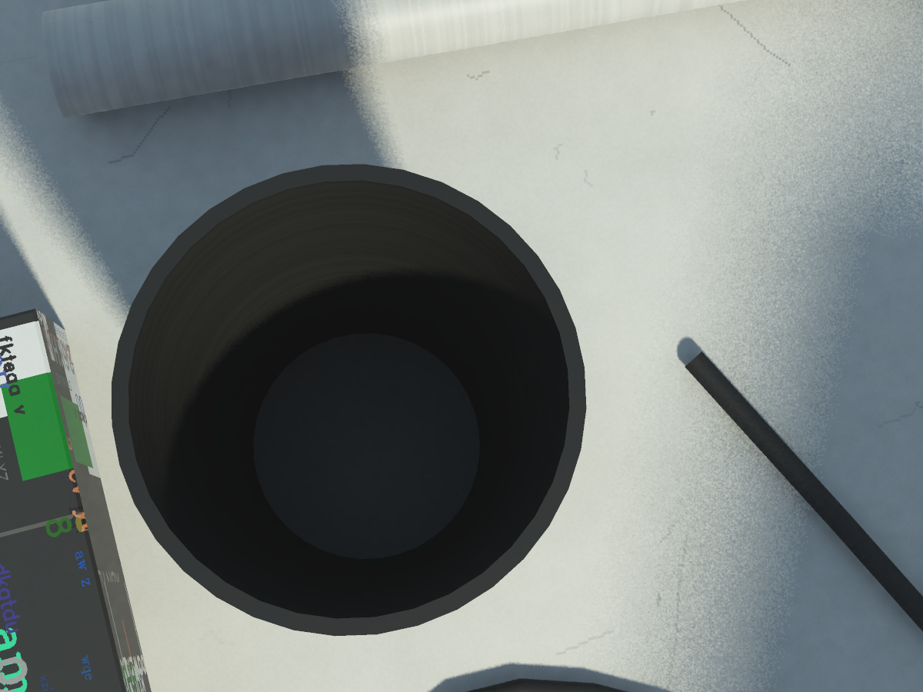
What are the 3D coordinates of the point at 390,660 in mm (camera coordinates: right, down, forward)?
(-16, 72, 425)

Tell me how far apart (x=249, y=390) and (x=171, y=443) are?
0.06 m

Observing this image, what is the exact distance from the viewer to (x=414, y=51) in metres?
0.43

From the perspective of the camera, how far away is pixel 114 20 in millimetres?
419

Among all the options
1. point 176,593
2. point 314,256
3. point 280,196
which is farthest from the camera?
point 176,593

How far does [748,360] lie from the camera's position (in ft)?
1.43

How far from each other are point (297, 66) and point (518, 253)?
11.8cm

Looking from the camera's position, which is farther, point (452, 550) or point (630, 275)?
point (630, 275)

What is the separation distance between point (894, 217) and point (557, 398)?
14.2 cm

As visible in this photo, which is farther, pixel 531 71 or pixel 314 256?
pixel 531 71

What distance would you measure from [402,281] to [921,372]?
0.435 feet

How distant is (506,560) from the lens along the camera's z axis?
32.1cm

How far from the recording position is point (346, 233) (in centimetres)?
35.9

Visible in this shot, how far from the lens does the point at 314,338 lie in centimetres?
42.5

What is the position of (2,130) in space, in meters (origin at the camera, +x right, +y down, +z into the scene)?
(-0.109, -0.051, 0.440)

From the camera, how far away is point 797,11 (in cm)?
44.8

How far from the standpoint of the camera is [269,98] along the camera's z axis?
1.452 feet

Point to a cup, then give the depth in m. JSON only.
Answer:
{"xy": [348, 400], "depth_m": 0.429}
